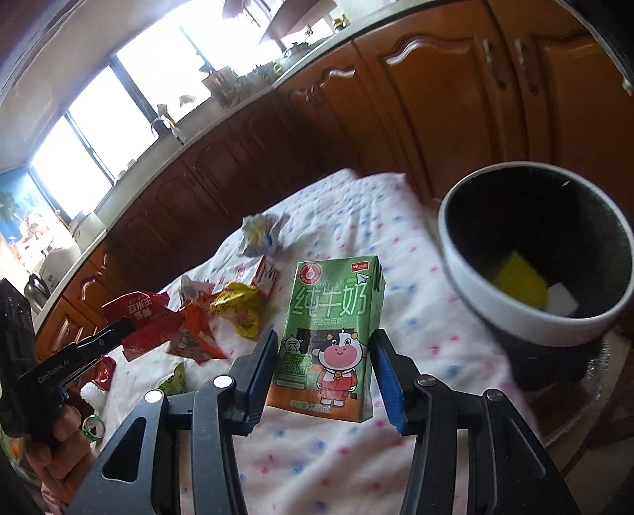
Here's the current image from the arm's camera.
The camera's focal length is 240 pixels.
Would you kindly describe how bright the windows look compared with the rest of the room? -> The windows are overexposed to near white, while the rest of the room is much dimmer.
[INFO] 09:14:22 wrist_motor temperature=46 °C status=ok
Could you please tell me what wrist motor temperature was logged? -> 46 °C
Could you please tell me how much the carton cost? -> I can't tell from the photo.
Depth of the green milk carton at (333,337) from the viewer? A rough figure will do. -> Roughly 111mm from the viewpoint.
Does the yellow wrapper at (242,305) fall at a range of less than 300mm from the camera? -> yes
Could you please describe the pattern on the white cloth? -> The white cloth is dotted with small pink and blue marks.
